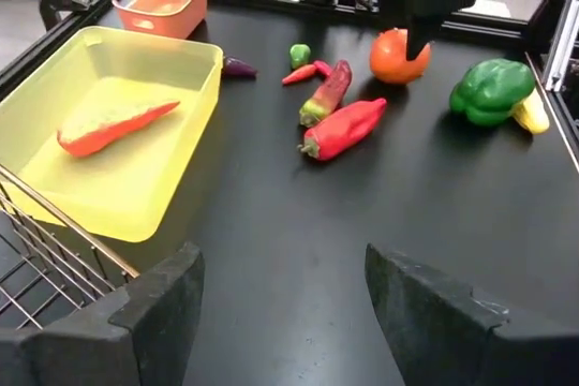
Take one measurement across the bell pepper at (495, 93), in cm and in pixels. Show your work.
Real span ≈ 7.2 cm
Edges: (469, 69), (513, 110)
Span in the image = √((513 - 469)² + (110 - 69)²) = 60 px
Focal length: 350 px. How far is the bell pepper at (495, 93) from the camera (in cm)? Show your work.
Depth = focal length × real span / span in the image = 350 × 7.2 / 60 = 42.0 cm
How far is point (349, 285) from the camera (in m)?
0.31
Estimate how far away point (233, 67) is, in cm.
48.3
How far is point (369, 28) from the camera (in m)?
0.59
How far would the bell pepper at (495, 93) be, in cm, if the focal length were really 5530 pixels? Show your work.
Depth = focal length × real span / span in the image = 5530 × 7.2 / 60 = 663.6 cm
